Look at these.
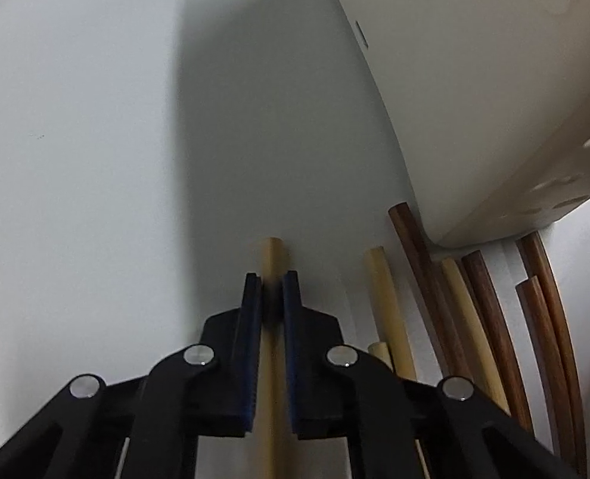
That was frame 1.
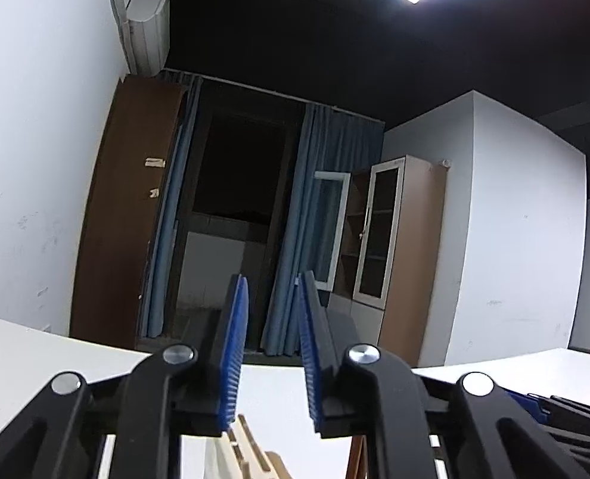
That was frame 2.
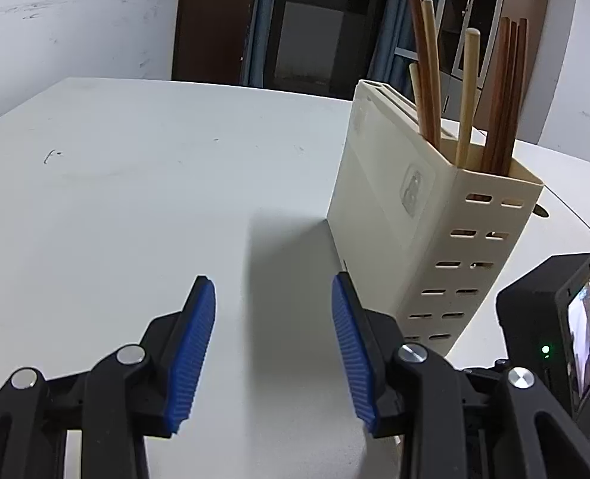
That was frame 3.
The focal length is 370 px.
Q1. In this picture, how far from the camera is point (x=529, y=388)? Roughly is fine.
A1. 3 inches, roughly.

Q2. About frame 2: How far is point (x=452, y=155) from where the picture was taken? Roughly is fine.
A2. I'd say 93 inches.

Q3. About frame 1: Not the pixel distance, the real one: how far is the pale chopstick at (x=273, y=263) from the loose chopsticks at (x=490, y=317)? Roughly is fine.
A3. The distance is about 3 inches.

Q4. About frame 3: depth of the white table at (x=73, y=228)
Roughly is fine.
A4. That's 13 inches.

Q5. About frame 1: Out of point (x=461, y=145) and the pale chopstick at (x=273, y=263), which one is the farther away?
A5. The pale chopstick at (x=273, y=263) is more distant.

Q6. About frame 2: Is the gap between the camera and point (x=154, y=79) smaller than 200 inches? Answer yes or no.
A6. Yes.

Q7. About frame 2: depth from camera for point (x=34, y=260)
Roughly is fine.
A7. The camera is 50 inches from point (x=34, y=260).

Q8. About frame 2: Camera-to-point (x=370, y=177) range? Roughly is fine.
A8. About 105 inches from the camera.

